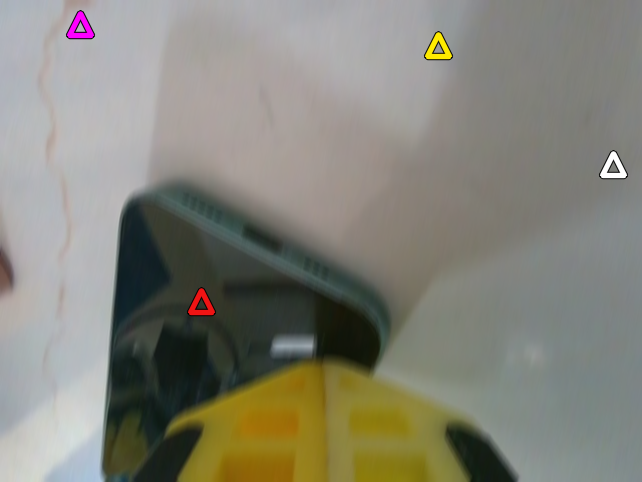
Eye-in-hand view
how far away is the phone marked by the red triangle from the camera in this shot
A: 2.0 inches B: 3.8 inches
B
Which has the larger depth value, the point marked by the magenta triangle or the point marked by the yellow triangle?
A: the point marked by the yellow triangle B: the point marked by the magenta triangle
B
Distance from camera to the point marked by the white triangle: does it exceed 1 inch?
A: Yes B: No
A
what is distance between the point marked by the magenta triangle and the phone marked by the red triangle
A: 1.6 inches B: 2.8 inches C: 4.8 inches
B
